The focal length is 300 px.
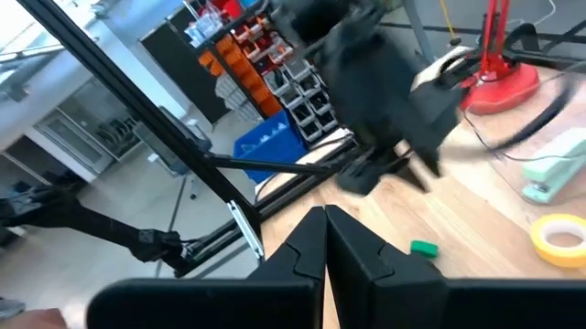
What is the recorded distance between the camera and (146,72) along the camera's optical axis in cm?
457.9

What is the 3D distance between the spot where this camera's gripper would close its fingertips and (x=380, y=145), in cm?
23.1

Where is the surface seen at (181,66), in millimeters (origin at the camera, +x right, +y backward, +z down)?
(-1589, -4167, -1419)

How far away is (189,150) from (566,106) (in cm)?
72.5

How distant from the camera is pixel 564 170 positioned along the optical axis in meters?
0.406

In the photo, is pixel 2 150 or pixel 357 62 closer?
pixel 357 62

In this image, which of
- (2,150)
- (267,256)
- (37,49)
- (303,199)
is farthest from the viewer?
(2,150)

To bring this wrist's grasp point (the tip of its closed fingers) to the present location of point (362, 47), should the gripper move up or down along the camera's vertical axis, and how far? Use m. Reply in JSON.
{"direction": "up", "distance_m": 0.110}

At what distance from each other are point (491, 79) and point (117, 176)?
5.766 metres

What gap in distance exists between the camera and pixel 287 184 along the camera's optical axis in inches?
32.07

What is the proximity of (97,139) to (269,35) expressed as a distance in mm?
4227

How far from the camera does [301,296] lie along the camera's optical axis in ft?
0.113

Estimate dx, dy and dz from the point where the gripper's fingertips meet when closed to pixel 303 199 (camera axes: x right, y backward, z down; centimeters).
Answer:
(1.4, -64.9, 6.7)

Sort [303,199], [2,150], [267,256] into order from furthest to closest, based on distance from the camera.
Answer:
1. [2,150]
2. [303,199]
3. [267,256]

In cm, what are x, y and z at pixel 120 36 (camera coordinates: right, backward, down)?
(-259.2, -437.4, -194.8)

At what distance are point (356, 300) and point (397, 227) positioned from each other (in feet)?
1.660

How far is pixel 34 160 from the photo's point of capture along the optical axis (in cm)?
475.6

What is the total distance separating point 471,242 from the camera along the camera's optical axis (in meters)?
0.440

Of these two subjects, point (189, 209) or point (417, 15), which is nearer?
point (417, 15)

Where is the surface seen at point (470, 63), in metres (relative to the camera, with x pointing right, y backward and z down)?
(0.440, -0.733, -0.257)

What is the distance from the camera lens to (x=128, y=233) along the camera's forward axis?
77.2cm

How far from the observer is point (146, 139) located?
3.159m

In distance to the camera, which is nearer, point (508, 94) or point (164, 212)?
point (508, 94)

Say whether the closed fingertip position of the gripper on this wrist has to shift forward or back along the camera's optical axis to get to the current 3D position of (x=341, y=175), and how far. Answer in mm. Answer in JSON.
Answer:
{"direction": "forward", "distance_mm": 225}

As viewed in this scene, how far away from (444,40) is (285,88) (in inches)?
62.26

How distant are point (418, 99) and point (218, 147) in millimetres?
3501

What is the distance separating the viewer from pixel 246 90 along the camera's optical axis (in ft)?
8.525
